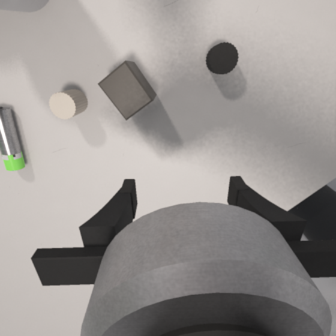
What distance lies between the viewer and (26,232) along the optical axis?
0.293m

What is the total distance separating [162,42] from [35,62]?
121 mm

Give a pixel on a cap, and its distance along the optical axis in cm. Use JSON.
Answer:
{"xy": [222, 58], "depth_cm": 18.2}

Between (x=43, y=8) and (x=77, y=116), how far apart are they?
0.093 meters

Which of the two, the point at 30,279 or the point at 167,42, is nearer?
the point at 167,42

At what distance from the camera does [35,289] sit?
34.2 cm

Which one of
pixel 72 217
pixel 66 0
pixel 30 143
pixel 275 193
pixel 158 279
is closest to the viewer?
pixel 158 279

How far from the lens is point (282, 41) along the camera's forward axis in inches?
7.67

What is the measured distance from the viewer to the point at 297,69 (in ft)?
0.670

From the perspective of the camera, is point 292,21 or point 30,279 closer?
point 292,21

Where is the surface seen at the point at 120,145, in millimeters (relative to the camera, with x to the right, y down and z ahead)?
(-52, -25, 239)

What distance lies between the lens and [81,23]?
0.628 ft

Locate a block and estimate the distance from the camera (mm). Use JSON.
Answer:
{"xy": [128, 89], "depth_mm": 171}

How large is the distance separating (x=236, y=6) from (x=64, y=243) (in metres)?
0.337

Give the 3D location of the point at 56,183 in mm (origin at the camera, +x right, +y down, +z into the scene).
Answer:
(-135, 18, 260)

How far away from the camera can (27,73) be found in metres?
0.210

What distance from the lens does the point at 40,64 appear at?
8.11 inches

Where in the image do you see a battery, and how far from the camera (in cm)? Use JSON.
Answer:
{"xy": [10, 142], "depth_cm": 22.3}

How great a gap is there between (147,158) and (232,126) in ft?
0.322

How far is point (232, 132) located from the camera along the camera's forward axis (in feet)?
0.757
